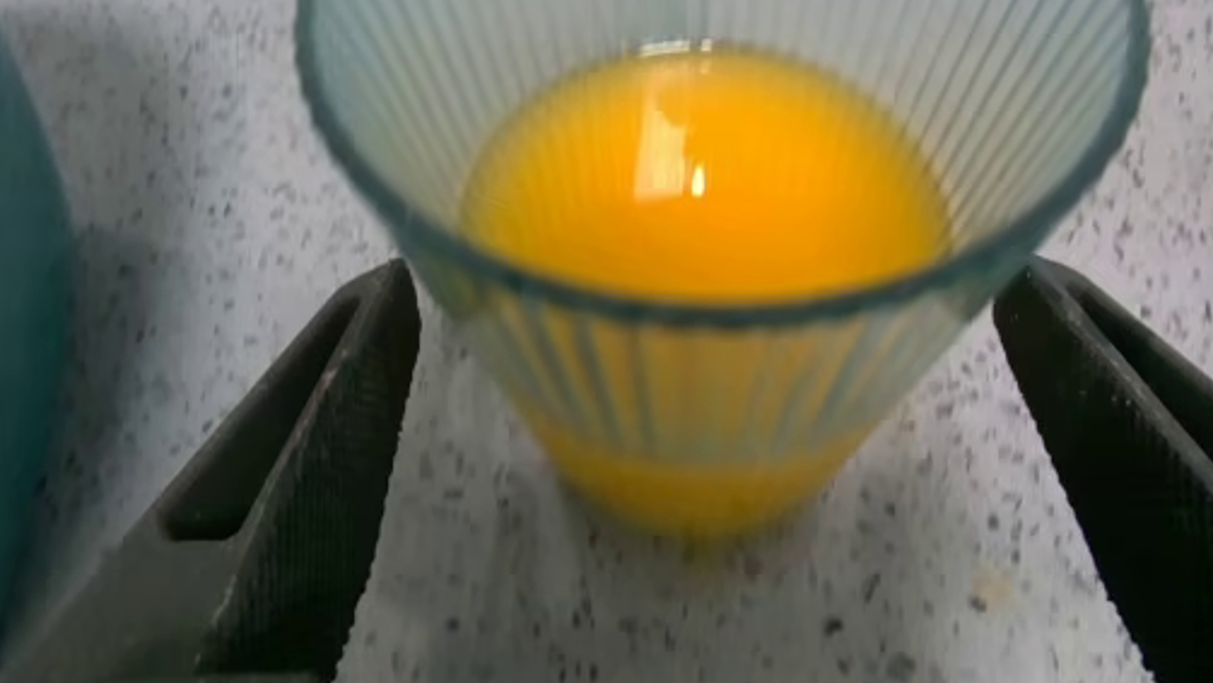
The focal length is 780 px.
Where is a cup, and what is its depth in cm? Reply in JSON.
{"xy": [712, 401], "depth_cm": 7.2}
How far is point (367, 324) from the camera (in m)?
0.101
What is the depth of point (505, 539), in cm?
15.7
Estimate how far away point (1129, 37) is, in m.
0.072
